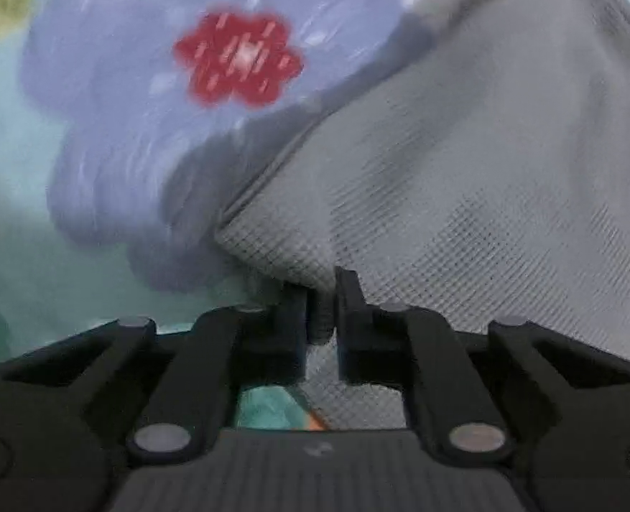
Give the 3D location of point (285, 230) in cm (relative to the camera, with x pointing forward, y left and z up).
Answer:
(14.5, 0.8, 0.7)

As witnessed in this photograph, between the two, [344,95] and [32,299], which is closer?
[32,299]

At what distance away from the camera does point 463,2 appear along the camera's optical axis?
0.701 ft

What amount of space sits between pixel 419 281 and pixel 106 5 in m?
0.155

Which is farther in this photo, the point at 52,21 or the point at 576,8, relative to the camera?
the point at 576,8

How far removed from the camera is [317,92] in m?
0.186

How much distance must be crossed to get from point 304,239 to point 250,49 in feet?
0.278

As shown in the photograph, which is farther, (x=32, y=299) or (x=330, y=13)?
(x=330, y=13)

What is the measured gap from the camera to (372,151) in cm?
17.6

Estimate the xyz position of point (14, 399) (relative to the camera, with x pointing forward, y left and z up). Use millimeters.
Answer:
(69, 44, -23)

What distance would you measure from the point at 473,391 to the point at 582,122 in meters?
0.176

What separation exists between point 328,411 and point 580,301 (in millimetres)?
103

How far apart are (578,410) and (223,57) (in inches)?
6.50

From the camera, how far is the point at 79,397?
0.072m

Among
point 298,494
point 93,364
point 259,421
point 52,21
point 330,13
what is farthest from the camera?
point 330,13

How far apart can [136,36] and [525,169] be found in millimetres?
156

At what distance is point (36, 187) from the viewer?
155 millimetres

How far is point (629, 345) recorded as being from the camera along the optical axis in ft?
0.589

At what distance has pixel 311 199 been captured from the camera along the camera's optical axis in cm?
16.1

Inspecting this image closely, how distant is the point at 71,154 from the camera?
16.1 cm

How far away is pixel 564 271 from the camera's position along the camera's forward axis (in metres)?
0.184

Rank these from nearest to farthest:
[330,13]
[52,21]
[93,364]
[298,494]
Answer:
[298,494] < [93,364] < [52,21] < [330,13]

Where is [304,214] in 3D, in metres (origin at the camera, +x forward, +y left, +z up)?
(0.154, 0.003, 0.012)
